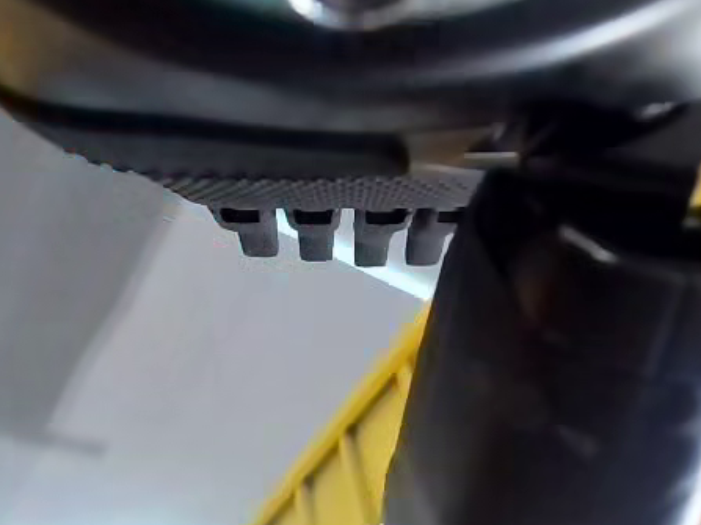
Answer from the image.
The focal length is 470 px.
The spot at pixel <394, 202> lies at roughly 82mm from the camera.
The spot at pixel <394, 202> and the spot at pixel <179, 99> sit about 40mm from each other.
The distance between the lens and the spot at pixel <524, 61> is 48mm.
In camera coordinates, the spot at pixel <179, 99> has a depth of 51mm.
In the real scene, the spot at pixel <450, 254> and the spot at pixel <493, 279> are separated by 9mm, point to point.
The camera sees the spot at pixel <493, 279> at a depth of 54mm.
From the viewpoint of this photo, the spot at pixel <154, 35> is 46mm away.
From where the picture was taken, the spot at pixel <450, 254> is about 61mm away.
